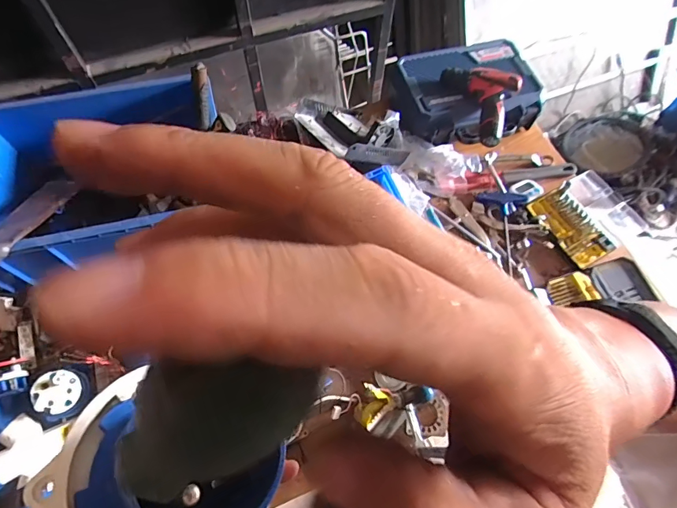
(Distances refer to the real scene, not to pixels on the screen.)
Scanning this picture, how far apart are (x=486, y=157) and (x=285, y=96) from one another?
29.60 inches

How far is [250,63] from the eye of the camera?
101.3cm

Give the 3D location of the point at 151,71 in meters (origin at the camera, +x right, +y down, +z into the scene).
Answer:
(-0.429, -0.417, 0.924)

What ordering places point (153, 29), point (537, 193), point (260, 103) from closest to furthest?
1. point (153, 29)
2. point (537, 193)
3. point (260, 103)

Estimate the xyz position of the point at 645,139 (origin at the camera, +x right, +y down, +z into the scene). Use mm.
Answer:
(1589, -590, 2092)

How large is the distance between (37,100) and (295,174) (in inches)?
42.20

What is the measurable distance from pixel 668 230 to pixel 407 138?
1.838 metres

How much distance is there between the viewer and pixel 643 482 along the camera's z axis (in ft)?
0.926

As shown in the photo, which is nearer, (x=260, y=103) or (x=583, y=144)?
(x=260, y=103)

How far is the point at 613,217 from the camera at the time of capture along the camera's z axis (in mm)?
1030

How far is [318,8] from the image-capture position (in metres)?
1.016

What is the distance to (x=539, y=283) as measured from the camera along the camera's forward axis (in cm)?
91.3

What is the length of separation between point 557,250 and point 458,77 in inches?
19.07

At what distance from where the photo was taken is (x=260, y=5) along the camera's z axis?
93.2cm

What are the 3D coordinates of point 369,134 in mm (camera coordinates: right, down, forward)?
(68, -263, 887)

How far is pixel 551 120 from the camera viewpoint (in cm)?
210.4

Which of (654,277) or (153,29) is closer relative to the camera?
(153,29)

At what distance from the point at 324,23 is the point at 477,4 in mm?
915

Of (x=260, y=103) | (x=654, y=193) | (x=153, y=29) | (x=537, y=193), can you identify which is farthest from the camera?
(x=654, y=193)

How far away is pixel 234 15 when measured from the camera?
0.906 meters

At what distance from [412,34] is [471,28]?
36.4cm

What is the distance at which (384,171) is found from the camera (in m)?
0.885

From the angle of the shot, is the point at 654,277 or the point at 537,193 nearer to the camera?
the point at 537,193
